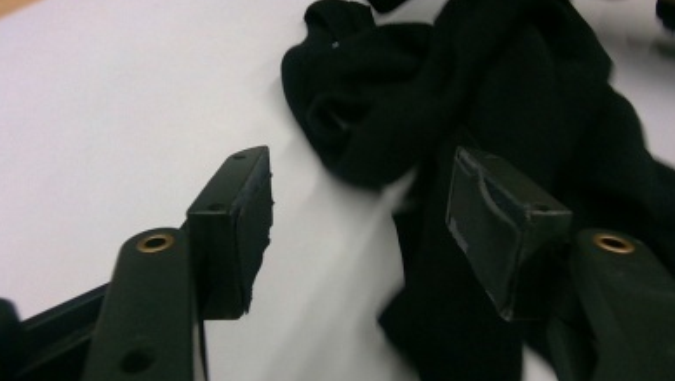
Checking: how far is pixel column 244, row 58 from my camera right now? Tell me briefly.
The estimated depth of pixel column 244, row 58 from the camera is 25.9 cm.
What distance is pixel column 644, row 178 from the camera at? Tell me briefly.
The estimated depth of pixel column 644, row 178 from the camera is 17.2 cm.
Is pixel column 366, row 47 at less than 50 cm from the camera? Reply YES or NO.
YES
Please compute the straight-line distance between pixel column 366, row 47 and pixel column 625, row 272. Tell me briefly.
The distance separating pixel column 366, row 47 and pixel column 625, row 272 is roughly 19.8 cm.
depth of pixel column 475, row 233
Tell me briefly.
The z-distance from the camera to pixel column 475, row 233 is 9.2 cm.
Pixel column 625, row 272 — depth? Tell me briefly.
In camera coordinates, pixel column 625, row 272 has a depth of 6.2 cm.
